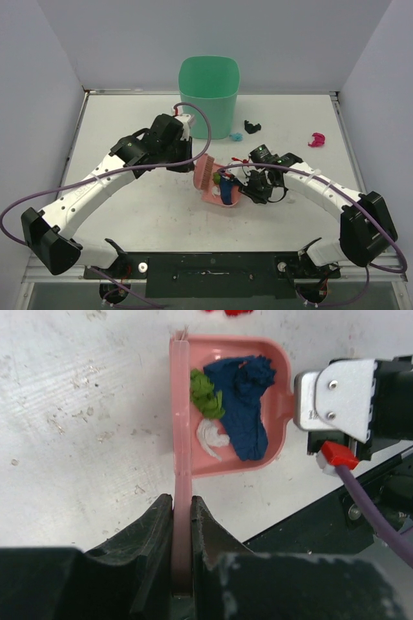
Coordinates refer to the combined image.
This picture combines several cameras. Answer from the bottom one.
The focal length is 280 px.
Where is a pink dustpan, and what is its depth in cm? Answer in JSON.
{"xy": [279, 364], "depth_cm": 30.6}
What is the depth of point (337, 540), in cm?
47.9
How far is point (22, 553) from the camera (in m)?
0.04
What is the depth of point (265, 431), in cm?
32.8
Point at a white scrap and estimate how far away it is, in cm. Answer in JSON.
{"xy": [211, 436], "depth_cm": 31.4}
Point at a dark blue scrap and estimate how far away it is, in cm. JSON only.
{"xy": [243, 400], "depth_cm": 30.6}
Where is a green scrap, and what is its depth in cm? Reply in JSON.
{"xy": [206, 394], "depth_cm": 28.8}
